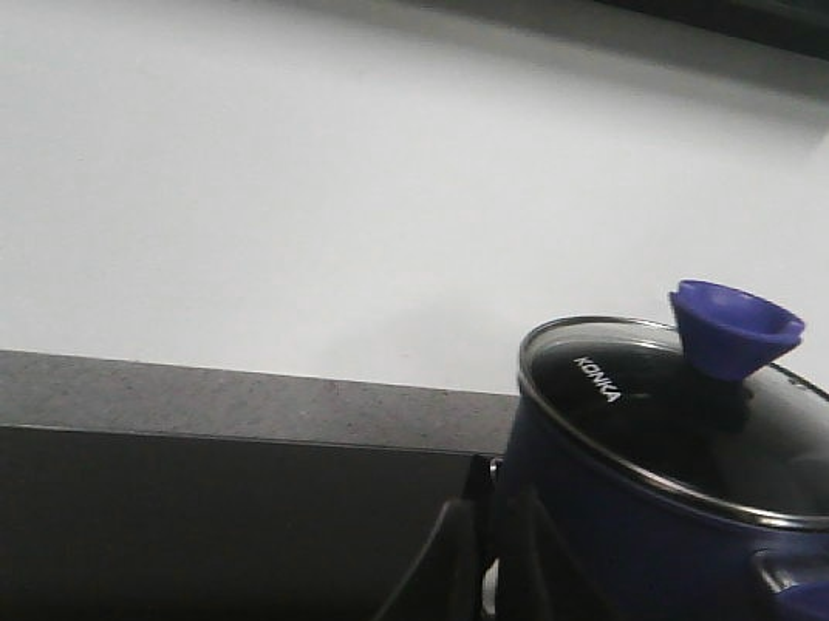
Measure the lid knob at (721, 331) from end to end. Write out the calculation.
True span ≈ 4.4 cm
Endpoints: (674, 316), (784, 353)
Span in the image = √((784 − 674)² + (353 − 316)²) = 116 px
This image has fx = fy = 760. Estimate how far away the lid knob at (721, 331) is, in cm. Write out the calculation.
Distance = focal length × true span ÷ span in the image = 760 × 4.4 ÷ 116 = 28.8 cm
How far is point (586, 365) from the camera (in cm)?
33.1
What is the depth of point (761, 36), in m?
0.482
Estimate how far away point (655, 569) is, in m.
0.282
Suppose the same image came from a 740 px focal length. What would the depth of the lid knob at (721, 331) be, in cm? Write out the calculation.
Distance = focal length × true span ÷ span in the image = 740 × 4.4 ÷ 116 = 28.1 cm
